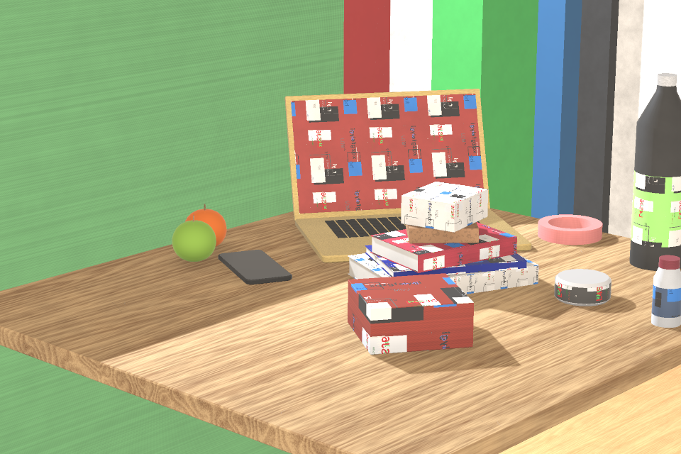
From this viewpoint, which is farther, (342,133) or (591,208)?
(591,208)

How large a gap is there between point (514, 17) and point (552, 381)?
2959mm

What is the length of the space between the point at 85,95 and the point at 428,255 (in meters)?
0.671

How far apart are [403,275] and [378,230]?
13.41 inches

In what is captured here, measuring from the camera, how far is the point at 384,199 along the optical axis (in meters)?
2.917

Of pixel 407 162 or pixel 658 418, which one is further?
pixel 658 418

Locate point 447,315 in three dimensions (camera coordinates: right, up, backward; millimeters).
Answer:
(147, -122, -2250)

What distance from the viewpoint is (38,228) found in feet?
8.878

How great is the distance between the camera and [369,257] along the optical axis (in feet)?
8.478

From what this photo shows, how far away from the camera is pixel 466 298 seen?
2.270 m

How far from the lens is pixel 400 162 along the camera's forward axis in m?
2.931

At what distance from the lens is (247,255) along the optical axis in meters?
2.678

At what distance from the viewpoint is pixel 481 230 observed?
2.591 meters

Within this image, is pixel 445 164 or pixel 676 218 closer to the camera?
pixel 676 218

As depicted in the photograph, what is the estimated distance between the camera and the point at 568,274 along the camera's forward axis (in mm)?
2487

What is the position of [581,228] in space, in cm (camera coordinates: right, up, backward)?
(42.0, -0.2, -284.9)

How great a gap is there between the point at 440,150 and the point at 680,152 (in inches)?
20.30

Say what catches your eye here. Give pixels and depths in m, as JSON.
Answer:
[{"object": "book", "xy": [442, 252], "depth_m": 2.480}, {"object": "box", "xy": [444, 206], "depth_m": 2.488}]
